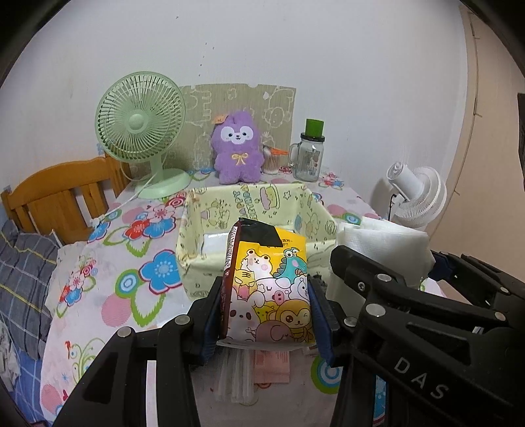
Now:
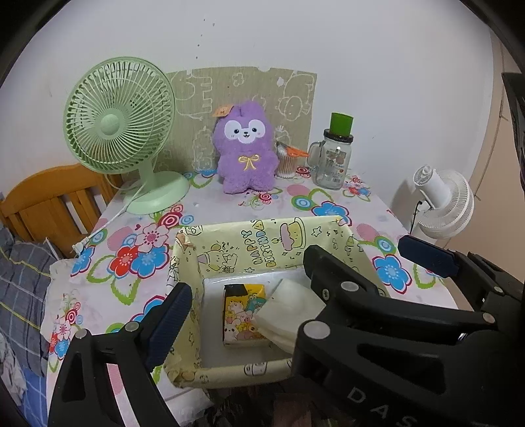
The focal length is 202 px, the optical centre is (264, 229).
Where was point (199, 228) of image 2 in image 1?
[204, 188]
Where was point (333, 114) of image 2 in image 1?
[308, 120]
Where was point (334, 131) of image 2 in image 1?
[309, 133]
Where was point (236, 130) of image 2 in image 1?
[230, 134]
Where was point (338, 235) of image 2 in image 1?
[303, 197]
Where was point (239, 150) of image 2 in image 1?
[232, 149]
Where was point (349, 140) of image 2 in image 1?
[321, 140]
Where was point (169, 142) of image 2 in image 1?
[174, 144]
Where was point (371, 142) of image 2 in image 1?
[346, 144]
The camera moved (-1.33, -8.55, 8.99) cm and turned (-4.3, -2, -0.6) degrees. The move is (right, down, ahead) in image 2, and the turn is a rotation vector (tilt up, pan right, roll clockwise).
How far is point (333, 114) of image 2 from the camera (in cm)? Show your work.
In image 1: (308, 120)
Lens distortion: too large to triangulate
Depth by eye ≈ 37.9 cm
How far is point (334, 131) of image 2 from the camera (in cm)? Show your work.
In image 1: (309, 133)
Lens distortion: too large to triangulate
Depth by eye ≈ 39.8 cm
